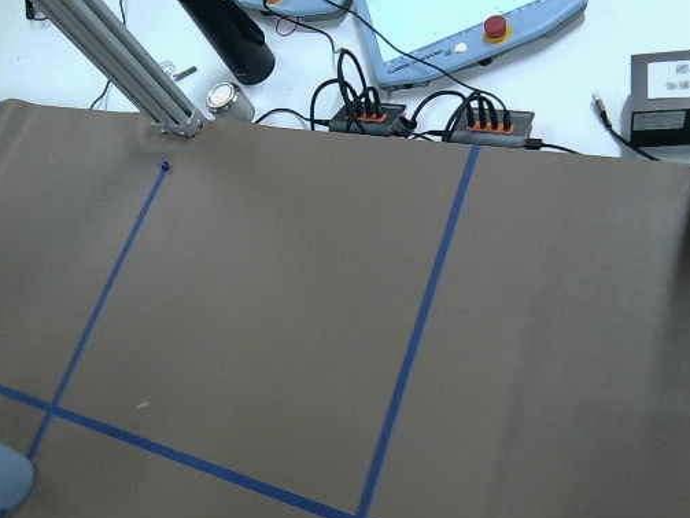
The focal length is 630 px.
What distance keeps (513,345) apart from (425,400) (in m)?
0.095

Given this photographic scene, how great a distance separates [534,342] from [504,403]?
0.061m

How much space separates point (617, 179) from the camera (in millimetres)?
608

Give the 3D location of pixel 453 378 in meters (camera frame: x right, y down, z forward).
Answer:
(0.100, 0.110, 0.581)

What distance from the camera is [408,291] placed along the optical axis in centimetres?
63.7

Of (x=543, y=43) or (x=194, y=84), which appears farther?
(x=194, y=84)

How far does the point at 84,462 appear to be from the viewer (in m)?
0.687

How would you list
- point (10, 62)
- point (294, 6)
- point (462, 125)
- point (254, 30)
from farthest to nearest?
1. point (10, 62)
2. point (294, 6)
3. point (254, 30)
4. point (462, 125)

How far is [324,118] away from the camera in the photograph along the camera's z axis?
3.011 ft

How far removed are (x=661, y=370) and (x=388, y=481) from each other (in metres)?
0.252

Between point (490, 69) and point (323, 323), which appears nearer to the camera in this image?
point (323, 323)

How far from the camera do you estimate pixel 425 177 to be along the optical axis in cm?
68.8

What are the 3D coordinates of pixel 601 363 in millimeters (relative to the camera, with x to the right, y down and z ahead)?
(221, 90, 538)

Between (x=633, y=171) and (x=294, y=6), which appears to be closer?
(x=633, y=171)

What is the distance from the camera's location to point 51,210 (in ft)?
2.894

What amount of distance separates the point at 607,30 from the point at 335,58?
1.263ft

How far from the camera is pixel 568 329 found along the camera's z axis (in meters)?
0.562

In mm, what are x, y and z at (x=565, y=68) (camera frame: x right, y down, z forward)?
(284, -246, 806)

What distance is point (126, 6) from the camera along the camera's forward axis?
4.007 ft

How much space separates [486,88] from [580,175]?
261 millimetres

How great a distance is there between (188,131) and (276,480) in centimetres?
45.8

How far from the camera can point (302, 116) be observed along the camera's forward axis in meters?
0.932

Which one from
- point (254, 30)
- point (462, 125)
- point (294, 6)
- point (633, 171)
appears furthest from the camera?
point (294, 6)
